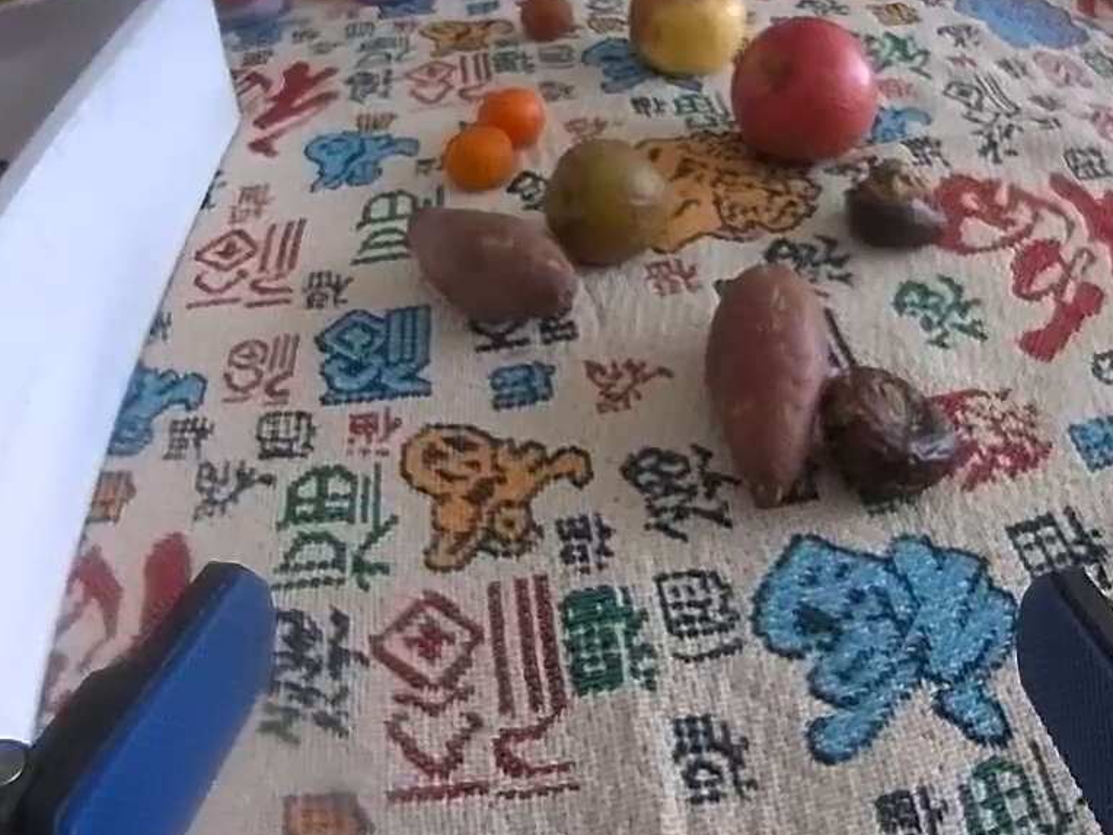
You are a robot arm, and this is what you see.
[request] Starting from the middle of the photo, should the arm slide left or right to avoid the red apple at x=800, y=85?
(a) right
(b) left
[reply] b
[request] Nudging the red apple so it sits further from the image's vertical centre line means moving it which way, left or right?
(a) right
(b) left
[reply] a
